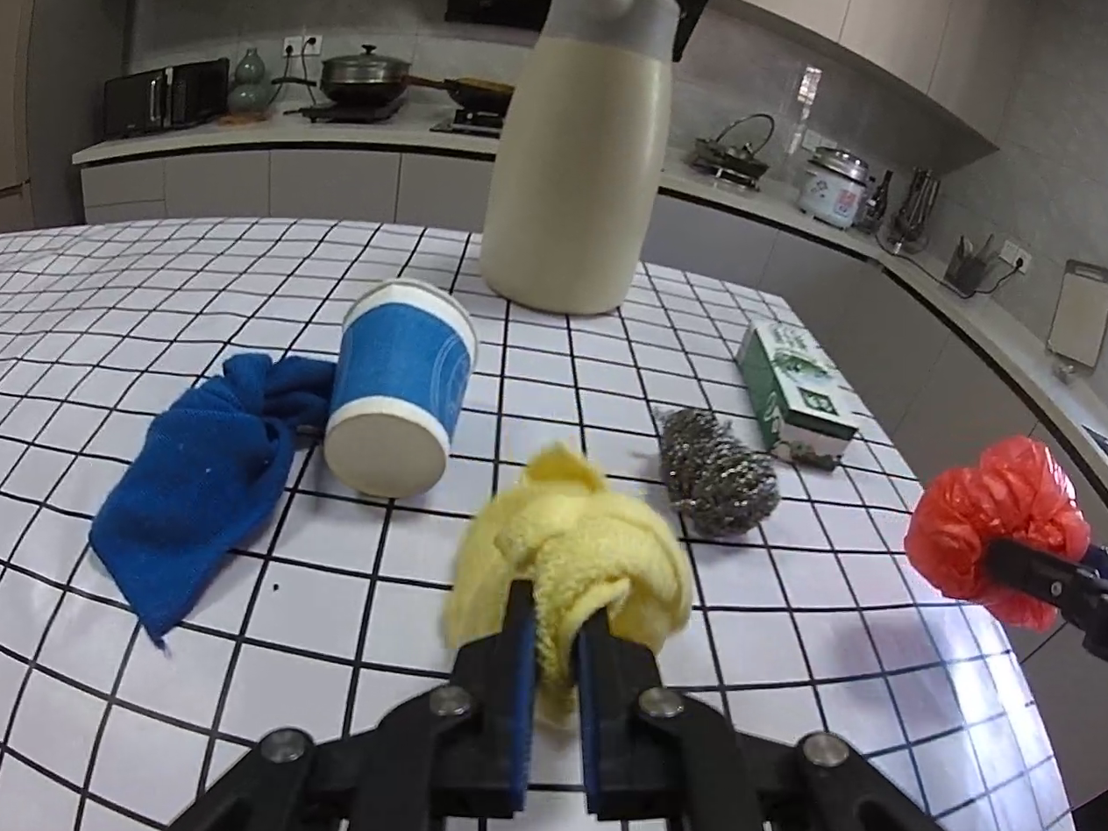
Question: If the arm adds an item to the right end of the row formed by the blue paper cup and the tall cream thermos jug, which one does it go next to, the tall cream thermos jug or the blue paper cup?
Answer: The tall cream thermos jug

Question: Numbering them 1 and 2 from the left in this photo, which gets number 1, the steel wool scrubber or the blue paper cup?
Answer: The blue paper cup

Question: From which side should air be blown at the green carton at pixel (798, 386) to move it toward the photo's middle, left or right?
Answer: Right

Question: Which way, right or left, is the wrong direction to pan the camera to centre the blue cloth at pixel (206, 469)?
Answer: Right

